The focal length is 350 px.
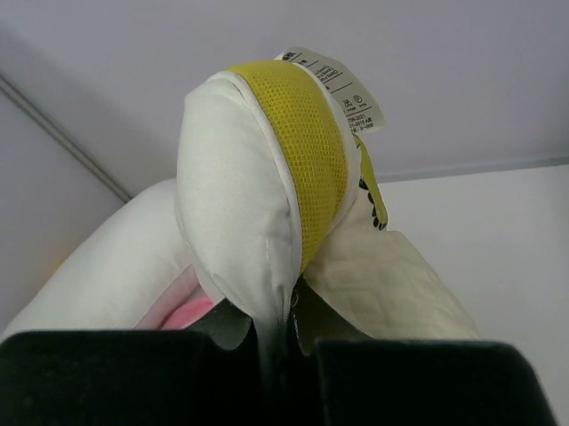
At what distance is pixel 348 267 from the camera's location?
132 millimetres

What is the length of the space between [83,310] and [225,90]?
0.71 m

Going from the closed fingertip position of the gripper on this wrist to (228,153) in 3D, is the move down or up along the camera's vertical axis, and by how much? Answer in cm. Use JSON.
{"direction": "up", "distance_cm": 3.8}

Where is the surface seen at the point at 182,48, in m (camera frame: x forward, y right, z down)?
(0.681, -0.201, -0.331)

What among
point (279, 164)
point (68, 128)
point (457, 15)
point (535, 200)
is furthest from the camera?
point (68, 128)

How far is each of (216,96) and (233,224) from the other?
0.04 m

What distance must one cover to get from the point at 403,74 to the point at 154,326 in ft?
2.28

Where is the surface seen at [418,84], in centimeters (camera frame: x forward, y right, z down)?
(64.8, 25.1, -24.6)

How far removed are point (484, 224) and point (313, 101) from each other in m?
0.69

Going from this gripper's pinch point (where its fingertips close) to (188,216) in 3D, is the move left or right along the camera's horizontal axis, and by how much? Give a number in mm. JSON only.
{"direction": "left", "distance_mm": 25}

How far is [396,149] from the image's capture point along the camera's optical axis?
777mm

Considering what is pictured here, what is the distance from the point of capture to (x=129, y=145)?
941 millimetres

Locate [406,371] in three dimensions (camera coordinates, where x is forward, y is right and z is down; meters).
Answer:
(0.032, 0.011, 0.014)

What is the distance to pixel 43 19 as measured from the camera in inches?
27.11

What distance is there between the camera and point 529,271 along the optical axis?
1.953 feet

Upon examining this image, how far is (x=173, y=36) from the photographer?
66.5cm

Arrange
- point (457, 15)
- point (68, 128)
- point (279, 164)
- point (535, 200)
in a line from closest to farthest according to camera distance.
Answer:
point (279, 164) < point (457, 15) < point (535, 200) < point (68, 128)

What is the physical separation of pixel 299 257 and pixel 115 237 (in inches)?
29.14

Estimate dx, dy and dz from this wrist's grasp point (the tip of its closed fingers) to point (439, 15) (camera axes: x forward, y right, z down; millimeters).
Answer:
(401, 252, -341)

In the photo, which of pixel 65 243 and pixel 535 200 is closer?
pixel 535 200

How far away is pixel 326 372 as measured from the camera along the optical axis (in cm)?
3.3

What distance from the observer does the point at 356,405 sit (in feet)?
0.10

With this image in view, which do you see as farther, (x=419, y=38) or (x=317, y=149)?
(x=419, y=38)

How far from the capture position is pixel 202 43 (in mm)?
665

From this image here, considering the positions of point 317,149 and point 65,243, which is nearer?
point 317,149

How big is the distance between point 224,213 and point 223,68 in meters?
0.68

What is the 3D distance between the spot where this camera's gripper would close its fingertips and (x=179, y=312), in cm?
67.1
